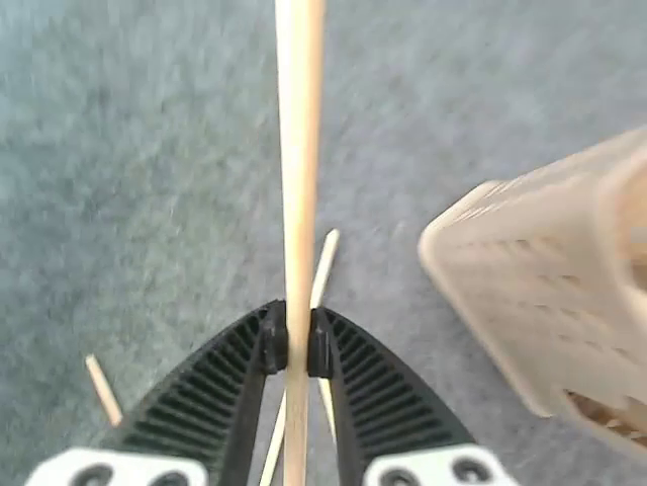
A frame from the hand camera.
what is distance of the spot at (326, 321) to the camera
Answer:
12.8 centimetres.
camera distance: the spot at (122, 197) less than the spot at (324, 343)? Reply YES or NO.
Answer:
NO.
Has the spot at (609, 31) got more than 60 centimetres of space between it and the camera? Reply YES or NO.
Answer:
NO.
Depth-wise, which is further back, the spot at (602, 329) or the spot at (536, 430)?
Answer:
The spot at (536, 430).
How far is the spot at (174, 181) from where the picture was taken?
Answer:
27.5 centimetres.
